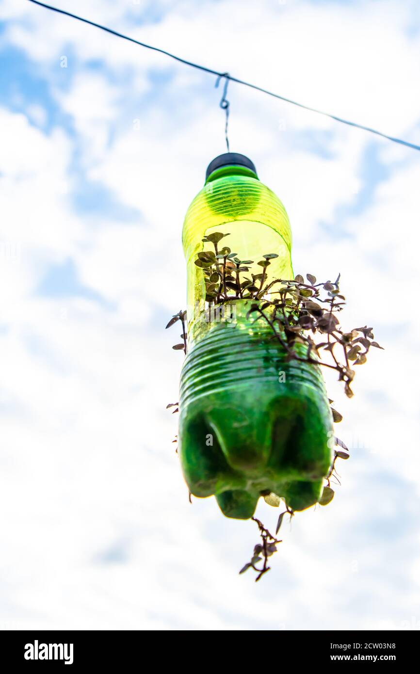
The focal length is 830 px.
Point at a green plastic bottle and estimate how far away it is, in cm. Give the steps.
Position in the image: (245, 365)
Endpoints: (224, 155), (250, 516)
Span in the image = √((250 - 224)² + (516 - 155)²) = 362 px
Real span ≈ 17.9 cm
Depth = focal length · real span / span in the image = 830 · 17.9 / 362 = 41.0 cm
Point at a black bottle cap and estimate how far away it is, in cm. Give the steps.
Position in the image: (230, 162)
Endpoints: (208, 164), (250, 160)
Span in the image = √((250 - 208)² + (164 - 160)²) = 42 px
Real span ≈ 2.8 cm
Depth = focal length · real span / span in the image = 830 · 2.8 / 42 = 55.3 cm
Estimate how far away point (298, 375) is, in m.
0.404
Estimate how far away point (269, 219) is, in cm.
50.9
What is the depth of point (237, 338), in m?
0.417
